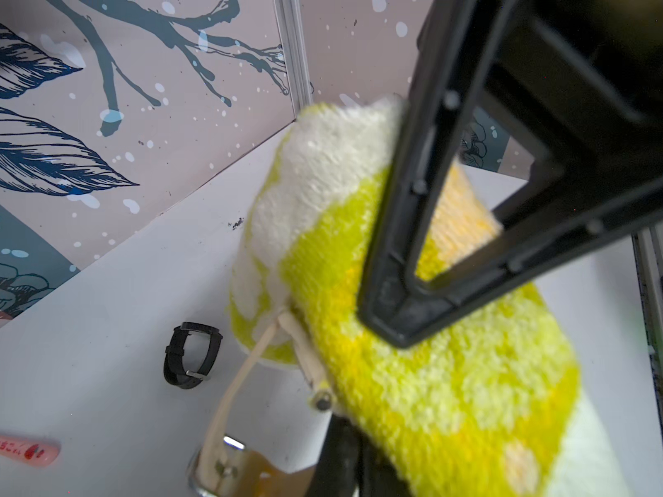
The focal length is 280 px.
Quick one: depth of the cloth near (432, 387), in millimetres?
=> 59 mm
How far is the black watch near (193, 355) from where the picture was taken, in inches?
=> 13.5 in
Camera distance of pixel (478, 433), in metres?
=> 0.055 m
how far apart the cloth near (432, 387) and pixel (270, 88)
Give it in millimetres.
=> 743 mm
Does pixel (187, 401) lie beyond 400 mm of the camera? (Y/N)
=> N
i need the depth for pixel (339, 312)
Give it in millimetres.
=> 63 mm
